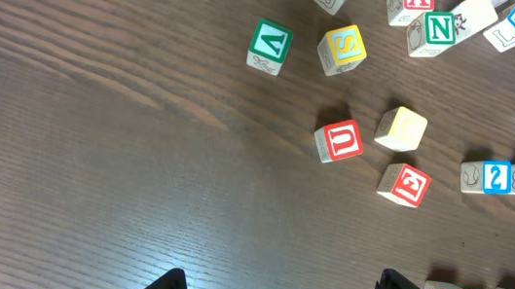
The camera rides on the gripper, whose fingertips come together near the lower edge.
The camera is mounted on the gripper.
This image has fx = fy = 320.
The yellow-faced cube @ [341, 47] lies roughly 23.1 cm from the fingertips.
